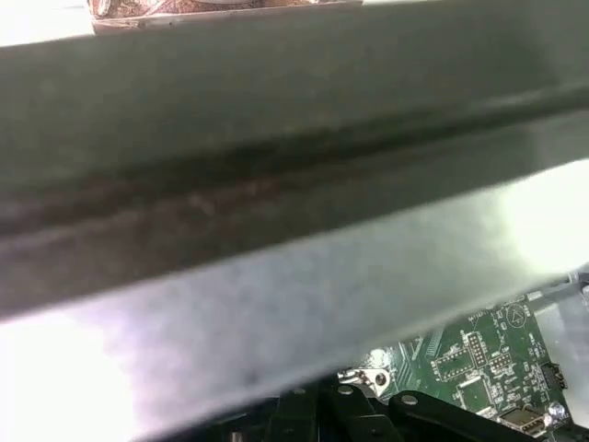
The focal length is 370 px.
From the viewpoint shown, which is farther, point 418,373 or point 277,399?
point 418,373

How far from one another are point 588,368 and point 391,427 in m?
0.20

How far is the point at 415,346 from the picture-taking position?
0.584 feet

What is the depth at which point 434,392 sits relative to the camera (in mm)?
176

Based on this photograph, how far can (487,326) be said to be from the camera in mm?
189

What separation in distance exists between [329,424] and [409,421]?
0.02m

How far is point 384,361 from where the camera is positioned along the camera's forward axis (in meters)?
0.17

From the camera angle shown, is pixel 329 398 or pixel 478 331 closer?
pixel 329 398

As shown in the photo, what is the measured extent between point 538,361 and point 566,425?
3.4cm

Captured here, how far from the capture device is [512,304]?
0.639 feet

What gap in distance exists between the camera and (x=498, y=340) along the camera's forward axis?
0.19 meters

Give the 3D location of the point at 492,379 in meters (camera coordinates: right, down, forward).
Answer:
(0.102, 0.078, 0.184)

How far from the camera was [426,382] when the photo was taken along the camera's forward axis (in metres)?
0.18

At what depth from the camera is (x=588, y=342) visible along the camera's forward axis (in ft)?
0.71

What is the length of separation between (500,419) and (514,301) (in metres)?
0.06

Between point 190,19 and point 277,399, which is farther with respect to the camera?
point 190,19

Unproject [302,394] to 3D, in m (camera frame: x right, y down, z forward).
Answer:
(0.003, 0.049, 0.106)

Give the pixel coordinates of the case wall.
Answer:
(277,183)
